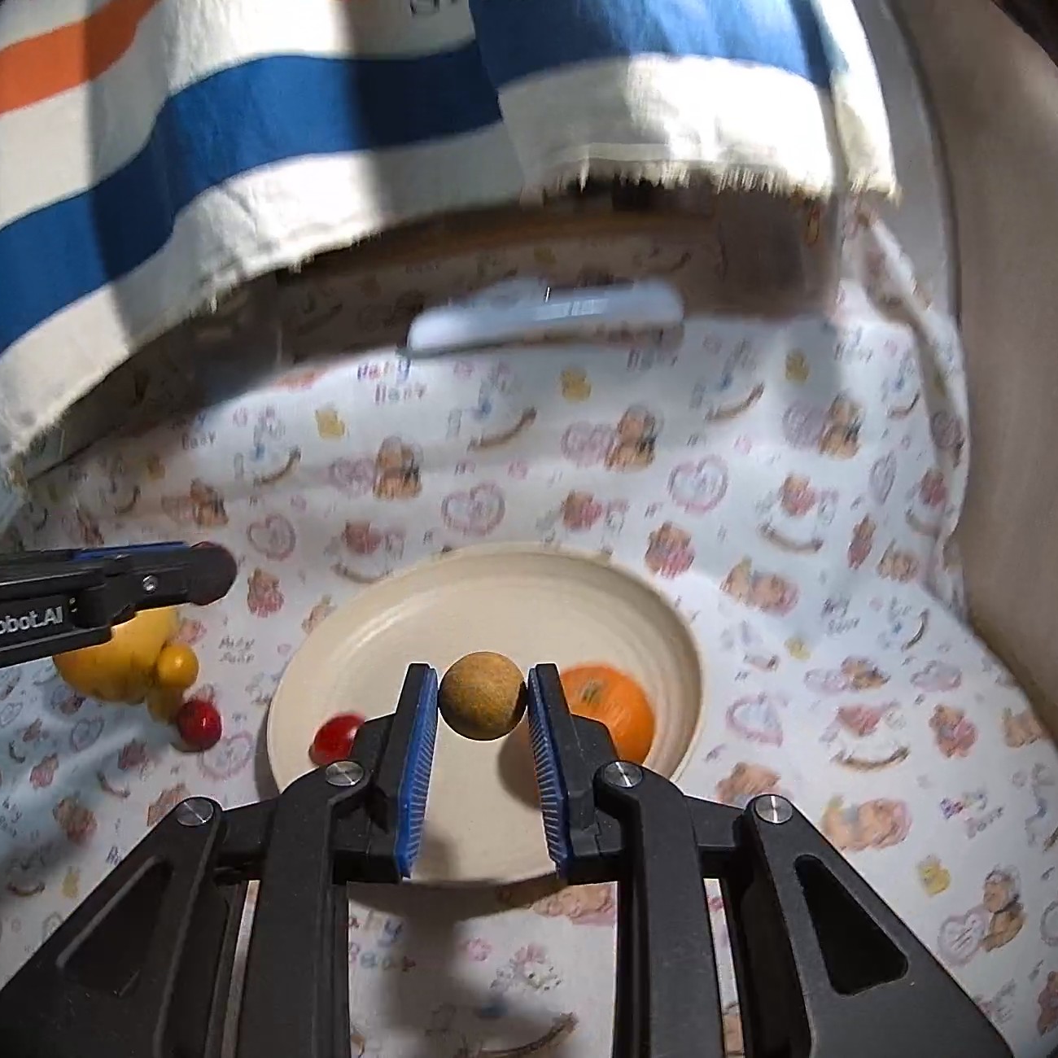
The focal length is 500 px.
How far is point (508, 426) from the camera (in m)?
0.259
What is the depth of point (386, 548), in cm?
30.5
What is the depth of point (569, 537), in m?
0.294
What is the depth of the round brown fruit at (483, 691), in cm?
12.8
